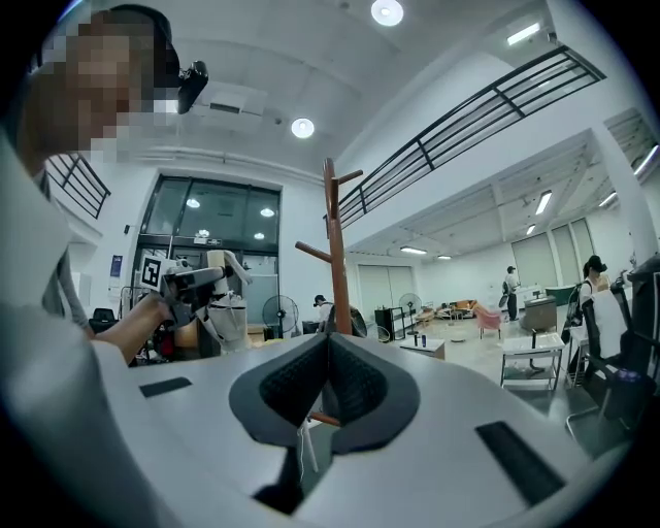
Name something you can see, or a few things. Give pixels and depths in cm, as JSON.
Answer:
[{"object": "coat rack", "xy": [336, 249], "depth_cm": 33.6}]

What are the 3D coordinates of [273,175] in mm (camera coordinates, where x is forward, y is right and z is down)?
(3965, -1634, -2413)

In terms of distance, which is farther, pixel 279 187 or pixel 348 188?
pixel 279 187

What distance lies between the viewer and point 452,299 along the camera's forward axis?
575.7 cm

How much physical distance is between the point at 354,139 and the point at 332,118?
2.651 ft

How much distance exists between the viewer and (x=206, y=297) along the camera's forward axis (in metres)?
0.272

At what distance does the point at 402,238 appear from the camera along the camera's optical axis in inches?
130.04

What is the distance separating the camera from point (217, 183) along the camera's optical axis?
3.393 meters

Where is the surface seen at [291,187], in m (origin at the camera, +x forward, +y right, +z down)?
(4.177, -1.153, -2.121)

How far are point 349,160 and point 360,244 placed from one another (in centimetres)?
243.0

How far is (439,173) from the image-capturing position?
1652mm

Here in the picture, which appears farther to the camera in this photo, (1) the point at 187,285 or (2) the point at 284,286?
(2) the point at 284,286

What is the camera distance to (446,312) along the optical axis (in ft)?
17.563

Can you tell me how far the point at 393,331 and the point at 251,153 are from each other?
667.6 cm

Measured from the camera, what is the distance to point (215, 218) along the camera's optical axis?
127.74 inches

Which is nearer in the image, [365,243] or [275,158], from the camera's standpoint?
[365,243]

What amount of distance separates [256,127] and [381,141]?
9.951ft

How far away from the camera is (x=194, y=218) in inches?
117.18
